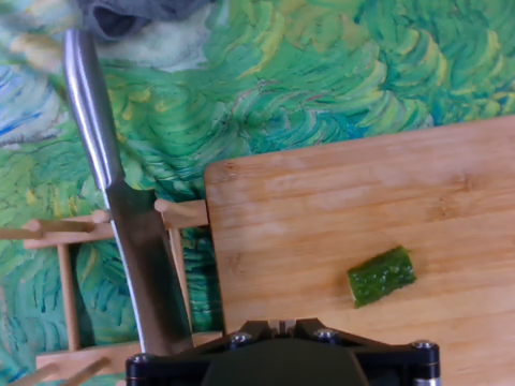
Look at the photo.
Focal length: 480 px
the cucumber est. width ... 1.2 inches
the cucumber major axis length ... 2.1 inches
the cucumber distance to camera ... 15.6 inches
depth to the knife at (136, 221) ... 14.3 inches
